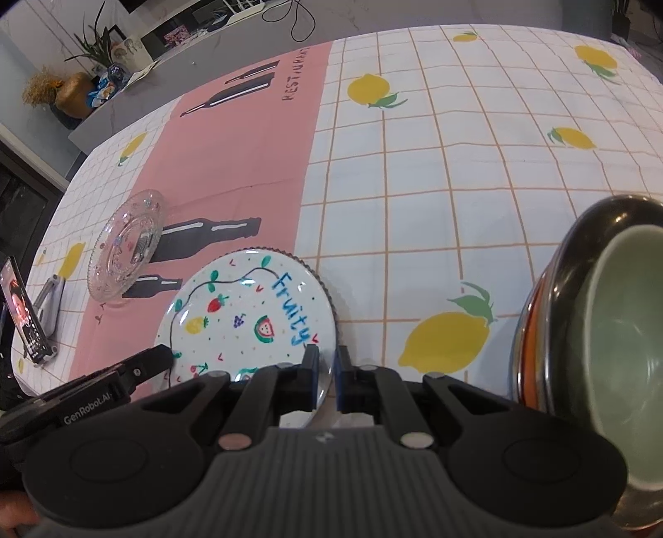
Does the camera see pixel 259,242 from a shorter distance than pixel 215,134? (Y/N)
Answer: Y.
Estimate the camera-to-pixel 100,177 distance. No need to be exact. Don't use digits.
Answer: Forty-seven centimetres.
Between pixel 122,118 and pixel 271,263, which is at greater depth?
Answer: Pixel 122,118.
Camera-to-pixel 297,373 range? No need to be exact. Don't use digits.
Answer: Ten centimetres.
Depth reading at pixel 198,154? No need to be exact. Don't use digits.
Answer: Thirty-five centimetres.
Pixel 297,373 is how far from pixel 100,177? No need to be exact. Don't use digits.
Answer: Sixty-two centimetres.
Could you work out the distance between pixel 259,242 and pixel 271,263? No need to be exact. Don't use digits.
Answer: Six centimetres.
